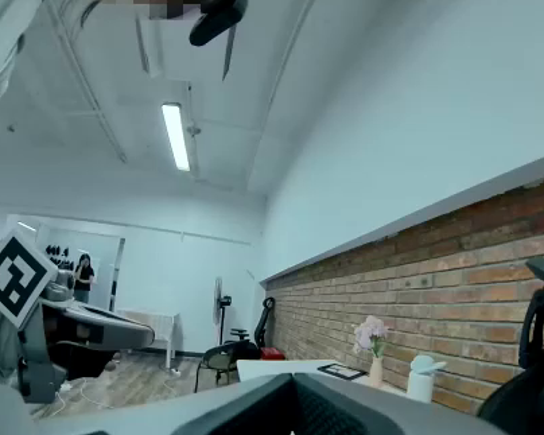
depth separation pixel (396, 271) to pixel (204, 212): 2.9 meters
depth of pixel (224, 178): 3.7 meters
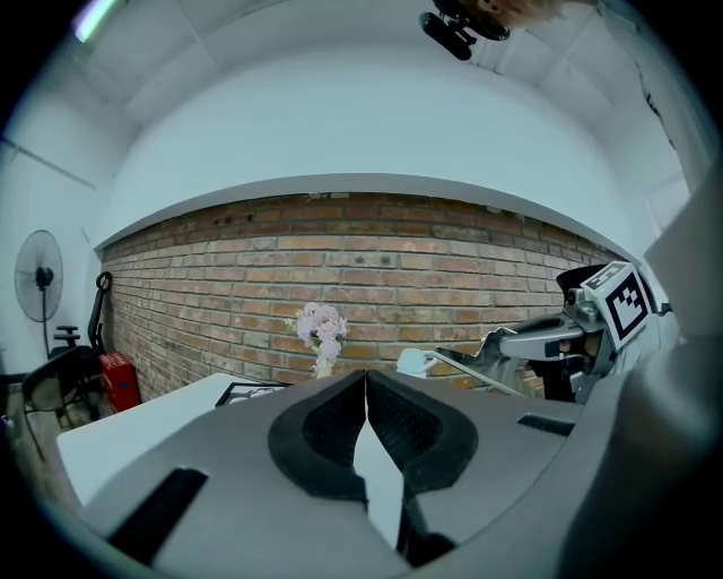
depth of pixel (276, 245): 0.6 meters
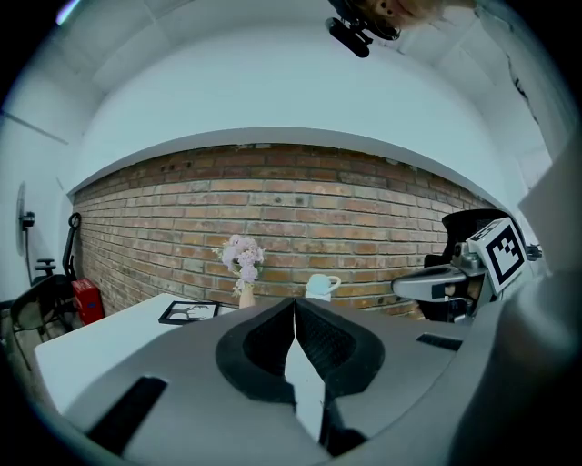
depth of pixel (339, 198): 0.5 meters
